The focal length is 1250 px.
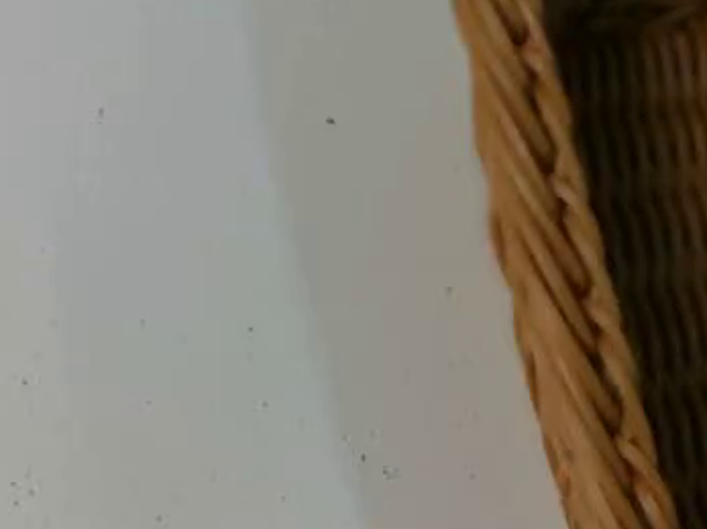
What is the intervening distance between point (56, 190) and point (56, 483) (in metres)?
0.061

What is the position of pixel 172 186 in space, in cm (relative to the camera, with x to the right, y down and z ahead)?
(-3.8, -1.7, 27.2)

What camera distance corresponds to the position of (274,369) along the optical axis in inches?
10.44

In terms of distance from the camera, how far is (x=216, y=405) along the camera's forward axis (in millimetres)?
260

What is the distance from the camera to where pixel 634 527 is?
178mm

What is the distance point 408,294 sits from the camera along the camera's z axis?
0.277 metres

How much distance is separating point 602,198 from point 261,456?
0.306 ft

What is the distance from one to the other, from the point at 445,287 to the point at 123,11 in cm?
9.2

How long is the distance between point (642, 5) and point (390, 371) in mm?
102

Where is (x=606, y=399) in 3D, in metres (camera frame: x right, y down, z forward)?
(0.038, 0.020, 0.186)

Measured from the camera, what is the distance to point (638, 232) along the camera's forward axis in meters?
0.273

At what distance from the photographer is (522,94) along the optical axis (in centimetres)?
20.4

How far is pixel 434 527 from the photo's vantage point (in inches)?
10.35

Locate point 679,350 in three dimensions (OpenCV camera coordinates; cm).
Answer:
(7.1, 1.9, 26.7)

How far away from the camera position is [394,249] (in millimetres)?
280

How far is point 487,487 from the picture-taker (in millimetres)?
268

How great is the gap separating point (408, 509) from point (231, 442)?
0.040 m

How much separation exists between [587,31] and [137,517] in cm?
14.5
